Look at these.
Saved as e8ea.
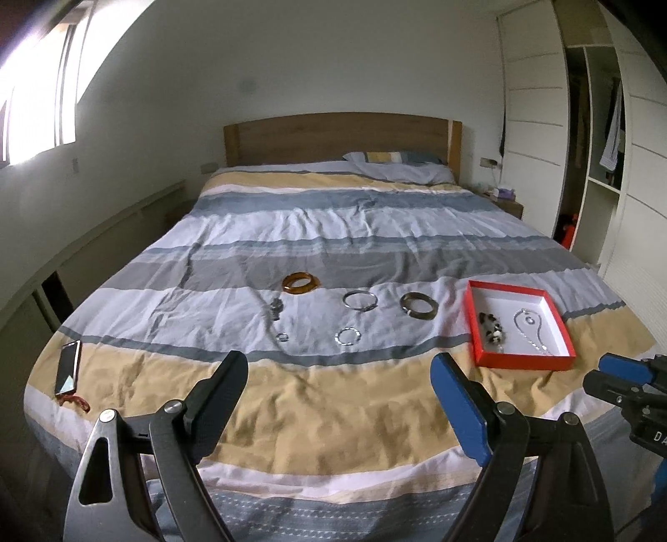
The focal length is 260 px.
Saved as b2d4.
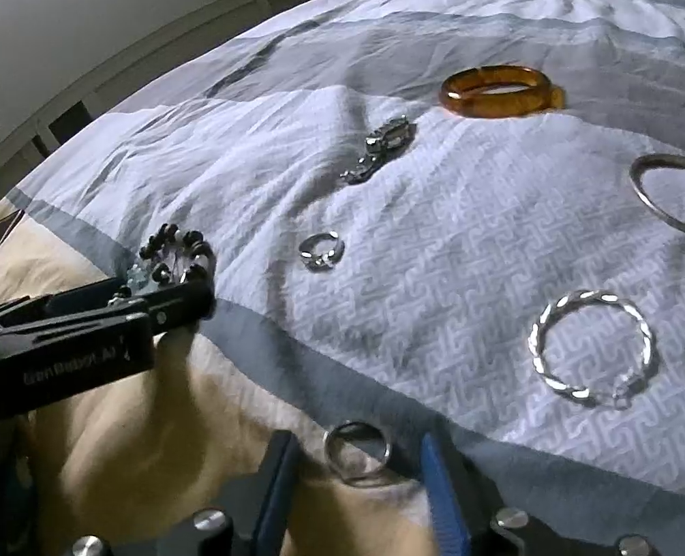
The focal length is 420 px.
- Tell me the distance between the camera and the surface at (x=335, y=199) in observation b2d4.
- 7.8 inches
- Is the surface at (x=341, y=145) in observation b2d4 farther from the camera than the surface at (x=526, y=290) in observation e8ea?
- no
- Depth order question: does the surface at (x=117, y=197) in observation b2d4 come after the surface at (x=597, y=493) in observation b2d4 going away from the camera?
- yes
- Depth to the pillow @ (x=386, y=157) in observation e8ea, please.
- 66.5 inches
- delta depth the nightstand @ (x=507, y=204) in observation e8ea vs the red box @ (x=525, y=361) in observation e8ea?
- 51.9 inches
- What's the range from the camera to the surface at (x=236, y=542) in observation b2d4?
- 2.7 inches
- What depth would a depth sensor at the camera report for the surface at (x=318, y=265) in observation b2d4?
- 6.6 inches
